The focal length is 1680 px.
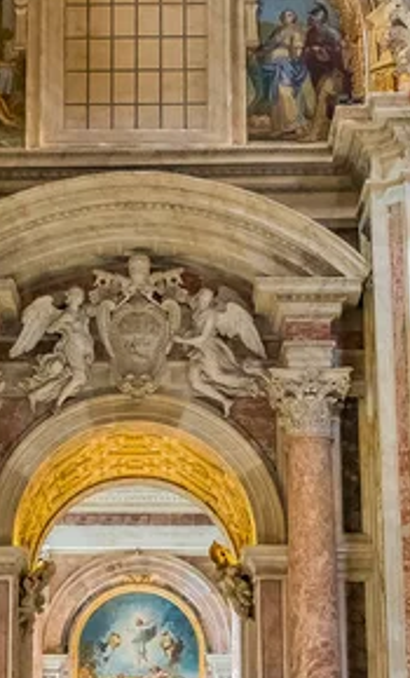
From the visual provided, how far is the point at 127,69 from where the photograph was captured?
21.1 meters

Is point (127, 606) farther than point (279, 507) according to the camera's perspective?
Yes

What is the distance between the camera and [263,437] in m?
20.4

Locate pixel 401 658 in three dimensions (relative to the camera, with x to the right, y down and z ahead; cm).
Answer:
(200, 324, 1707)

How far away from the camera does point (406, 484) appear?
17.3 m

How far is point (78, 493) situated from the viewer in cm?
2499

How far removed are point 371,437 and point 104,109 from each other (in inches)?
210

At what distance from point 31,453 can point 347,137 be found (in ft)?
17.5

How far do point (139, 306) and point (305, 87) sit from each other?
3.38m

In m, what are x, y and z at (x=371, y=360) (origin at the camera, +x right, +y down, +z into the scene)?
(1.91, 0.25, 19.44)

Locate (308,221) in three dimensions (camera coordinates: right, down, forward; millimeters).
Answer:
(1166, -1325, 19246)

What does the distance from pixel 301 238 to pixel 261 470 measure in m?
2.89

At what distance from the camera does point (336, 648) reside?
736 inches

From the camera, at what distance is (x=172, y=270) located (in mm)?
20358

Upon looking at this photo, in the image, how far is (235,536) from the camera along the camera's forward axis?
23.8m

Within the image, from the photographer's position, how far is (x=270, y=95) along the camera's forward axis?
20870mm

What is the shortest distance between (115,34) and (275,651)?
788cm

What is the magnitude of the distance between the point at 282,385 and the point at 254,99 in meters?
3.71

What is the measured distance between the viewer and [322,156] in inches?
800

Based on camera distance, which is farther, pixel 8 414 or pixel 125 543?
pixel 125 543
